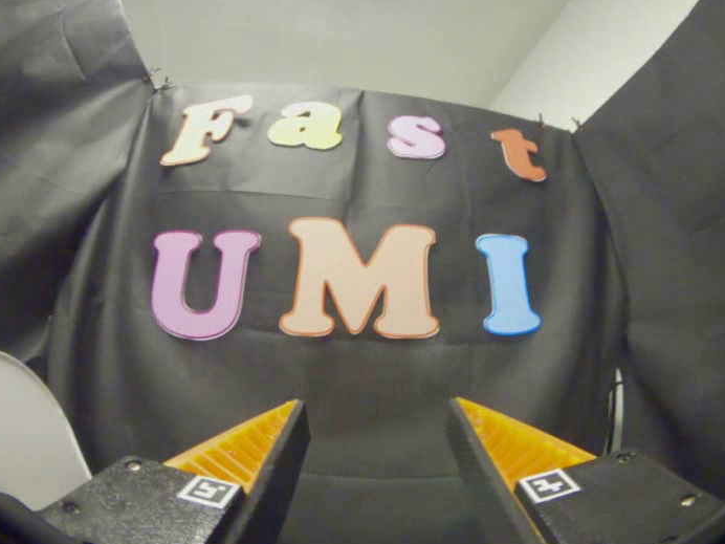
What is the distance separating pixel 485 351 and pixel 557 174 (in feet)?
2.229

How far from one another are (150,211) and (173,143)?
0.309 meters

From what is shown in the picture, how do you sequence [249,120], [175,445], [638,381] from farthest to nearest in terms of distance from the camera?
[249,120]
[638,381]
[175,445]

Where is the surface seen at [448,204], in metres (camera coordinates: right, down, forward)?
(0.211, -0.187, 0.793)

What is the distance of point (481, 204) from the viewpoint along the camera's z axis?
803 mm

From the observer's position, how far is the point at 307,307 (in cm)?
67.7

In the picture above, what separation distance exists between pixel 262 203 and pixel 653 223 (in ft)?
3.493

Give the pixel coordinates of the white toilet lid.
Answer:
[14, 426]

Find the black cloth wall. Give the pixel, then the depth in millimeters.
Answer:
[377, 366], 645 millimeters

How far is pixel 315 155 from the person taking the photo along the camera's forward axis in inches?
33.47

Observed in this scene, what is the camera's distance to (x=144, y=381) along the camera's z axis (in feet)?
1.951

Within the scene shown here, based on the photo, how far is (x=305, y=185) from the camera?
2.641 feet

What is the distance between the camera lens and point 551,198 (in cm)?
84.1

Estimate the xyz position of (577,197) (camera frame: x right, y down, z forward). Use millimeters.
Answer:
(647, -248, 843)

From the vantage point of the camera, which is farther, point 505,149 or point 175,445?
point 505,149

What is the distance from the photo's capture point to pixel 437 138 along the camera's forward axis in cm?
86.8

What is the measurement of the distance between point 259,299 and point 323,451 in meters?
0.382

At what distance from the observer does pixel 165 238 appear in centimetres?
74.0

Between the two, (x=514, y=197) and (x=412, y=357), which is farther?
(x=514, y=197)
